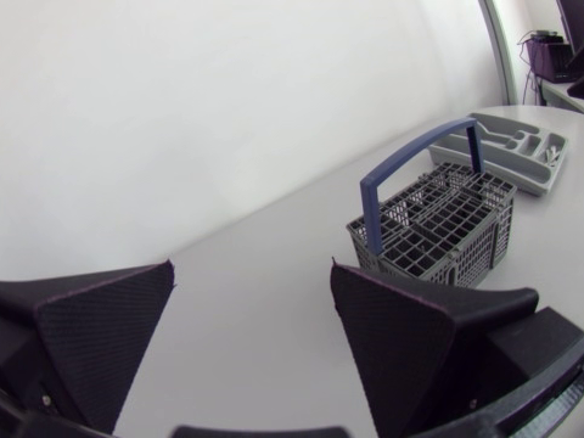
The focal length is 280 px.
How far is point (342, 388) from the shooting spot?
0.964 ft

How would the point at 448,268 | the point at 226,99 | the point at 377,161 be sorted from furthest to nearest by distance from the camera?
the point at 377,161 → the point at 226,99 → the point at 448,268

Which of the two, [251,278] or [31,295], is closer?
[31,295]

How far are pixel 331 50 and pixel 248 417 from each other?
0.877m

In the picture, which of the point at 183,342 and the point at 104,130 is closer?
the point at 183,342

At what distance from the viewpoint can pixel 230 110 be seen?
0.672 m

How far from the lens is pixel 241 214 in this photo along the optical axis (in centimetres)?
79.5

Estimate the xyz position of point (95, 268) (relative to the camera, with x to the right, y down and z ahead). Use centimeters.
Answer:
(-59.9, 16.6, 68.7)

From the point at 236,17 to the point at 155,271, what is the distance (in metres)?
0.743

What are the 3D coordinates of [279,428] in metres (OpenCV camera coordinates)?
(-0.007, 0.259, 0.268)

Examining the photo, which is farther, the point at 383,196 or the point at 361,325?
the point at 383,196

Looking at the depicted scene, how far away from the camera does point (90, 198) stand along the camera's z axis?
0.614 meters

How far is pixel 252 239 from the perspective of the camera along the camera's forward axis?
0.676 meters

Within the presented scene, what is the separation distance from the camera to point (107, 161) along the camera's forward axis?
1.965 feet

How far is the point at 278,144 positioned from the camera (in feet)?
2.476

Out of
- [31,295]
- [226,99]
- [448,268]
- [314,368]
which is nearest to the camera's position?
[31,295]

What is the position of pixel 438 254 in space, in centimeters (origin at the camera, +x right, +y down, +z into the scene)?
(16.1, 4.1, 27.1)

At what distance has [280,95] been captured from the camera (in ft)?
2.311

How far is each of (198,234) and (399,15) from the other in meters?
1.011

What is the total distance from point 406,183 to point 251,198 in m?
0.430

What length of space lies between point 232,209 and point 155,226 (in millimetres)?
233

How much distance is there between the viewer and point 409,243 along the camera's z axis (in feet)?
0.972

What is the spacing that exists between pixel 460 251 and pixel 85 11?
3.034ft
